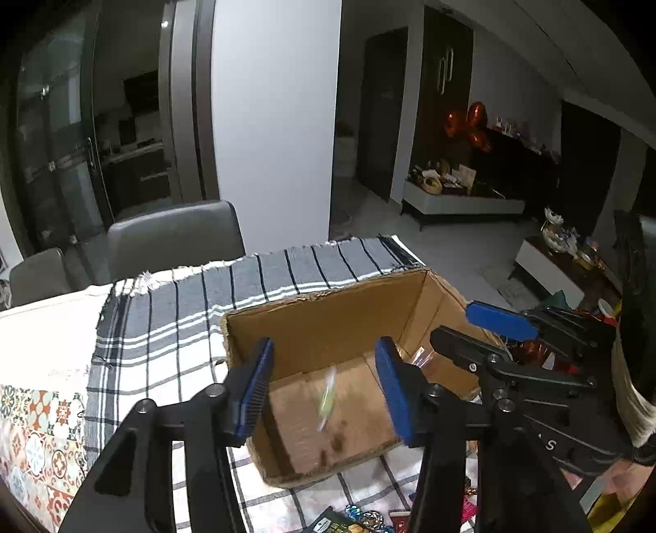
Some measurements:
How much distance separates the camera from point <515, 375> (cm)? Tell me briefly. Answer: Point <515, 375> sits 8.4 cm from the camera.
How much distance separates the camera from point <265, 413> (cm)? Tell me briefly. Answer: Point <265, 413> sits 27.4 cm from the camera.
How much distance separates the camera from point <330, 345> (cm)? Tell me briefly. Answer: Point <330, 345> sits 29.7 cm from the camera.
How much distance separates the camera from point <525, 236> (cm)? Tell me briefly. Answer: Point <525, 236> sits 245.6 cm from the camera.
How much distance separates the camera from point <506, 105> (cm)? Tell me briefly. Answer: Point <506, 105> sits 190.2 cm from the camera.
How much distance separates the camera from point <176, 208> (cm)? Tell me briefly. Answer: Point <176, 208> sits 51.7 cm from the camera.
